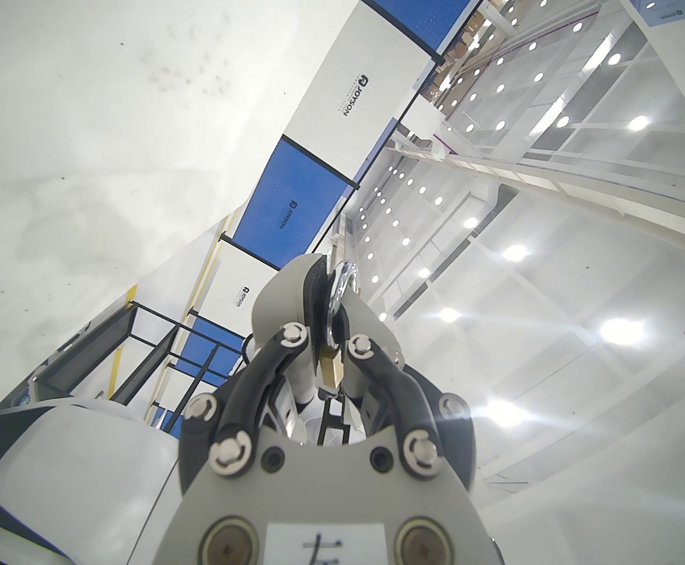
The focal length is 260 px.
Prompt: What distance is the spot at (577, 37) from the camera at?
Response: 729 cm

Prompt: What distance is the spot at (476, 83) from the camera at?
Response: 1062 cm

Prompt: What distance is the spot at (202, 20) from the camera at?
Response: 15 cm

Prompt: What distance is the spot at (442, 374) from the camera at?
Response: 828 cm

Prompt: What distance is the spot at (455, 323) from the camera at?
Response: 859 cm

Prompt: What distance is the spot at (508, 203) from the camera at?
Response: 875 cm

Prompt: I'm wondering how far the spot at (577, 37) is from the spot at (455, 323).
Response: 1057 cm

